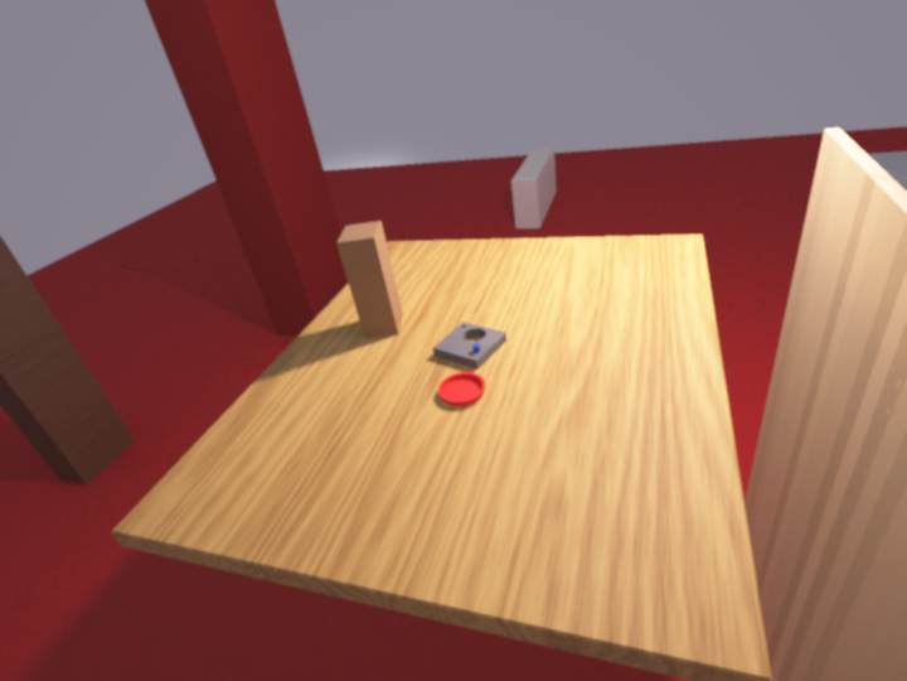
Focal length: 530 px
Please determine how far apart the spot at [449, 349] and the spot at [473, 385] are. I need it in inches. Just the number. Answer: 3.3
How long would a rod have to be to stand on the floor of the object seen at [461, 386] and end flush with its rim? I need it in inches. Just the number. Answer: 0.3
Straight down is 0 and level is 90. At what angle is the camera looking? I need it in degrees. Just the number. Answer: 57
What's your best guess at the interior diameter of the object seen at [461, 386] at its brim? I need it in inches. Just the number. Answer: 2.3
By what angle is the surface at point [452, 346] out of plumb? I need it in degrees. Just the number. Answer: 89
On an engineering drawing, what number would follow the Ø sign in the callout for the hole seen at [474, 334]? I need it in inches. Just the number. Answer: 1.5
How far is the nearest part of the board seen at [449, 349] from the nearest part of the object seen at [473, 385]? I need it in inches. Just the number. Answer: 0.8
